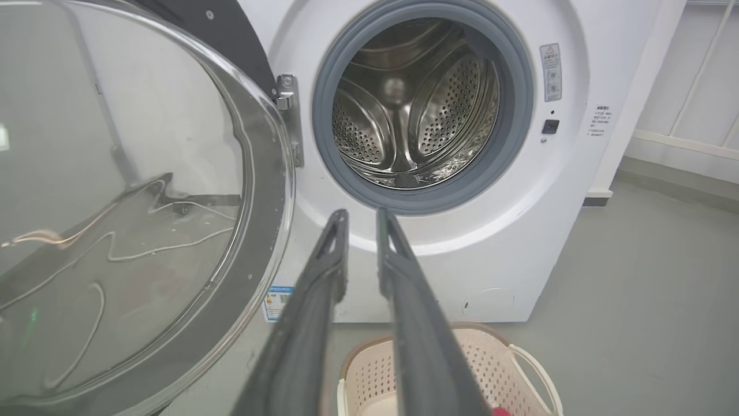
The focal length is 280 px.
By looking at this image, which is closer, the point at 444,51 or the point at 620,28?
the point at 620,28

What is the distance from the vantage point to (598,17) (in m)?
0.35

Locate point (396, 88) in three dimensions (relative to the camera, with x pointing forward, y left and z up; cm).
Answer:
(76.9, -8.0, 29.9)

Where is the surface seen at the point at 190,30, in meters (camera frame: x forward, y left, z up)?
(0.243, 0.152, 0.146)

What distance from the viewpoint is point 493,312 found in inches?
25.01

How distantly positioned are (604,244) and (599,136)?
28.64 inches

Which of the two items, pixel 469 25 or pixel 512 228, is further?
pixel 512 228

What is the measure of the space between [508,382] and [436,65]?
71.0cm

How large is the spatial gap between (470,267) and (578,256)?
57.9 centimetres

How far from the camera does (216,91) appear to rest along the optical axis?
0.26 metres

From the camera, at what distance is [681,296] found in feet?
2.45

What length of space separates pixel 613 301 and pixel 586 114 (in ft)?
2.01

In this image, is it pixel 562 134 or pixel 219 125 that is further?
pixel 562 134

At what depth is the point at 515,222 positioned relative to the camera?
51.0 cm

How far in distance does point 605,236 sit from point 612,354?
0.53 metres

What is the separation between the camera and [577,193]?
481 millimetres

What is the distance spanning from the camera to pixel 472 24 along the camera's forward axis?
0.37 meters

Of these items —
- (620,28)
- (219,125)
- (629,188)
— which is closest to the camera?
(219,125)

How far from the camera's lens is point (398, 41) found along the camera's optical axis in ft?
2.25

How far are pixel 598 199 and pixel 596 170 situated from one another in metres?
0.91

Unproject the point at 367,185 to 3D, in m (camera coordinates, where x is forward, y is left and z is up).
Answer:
(0.506, -0.002, 0.023)

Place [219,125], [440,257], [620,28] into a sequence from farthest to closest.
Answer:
[440,257] > [620,28] > [219,125]

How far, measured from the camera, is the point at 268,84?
350 millimetres
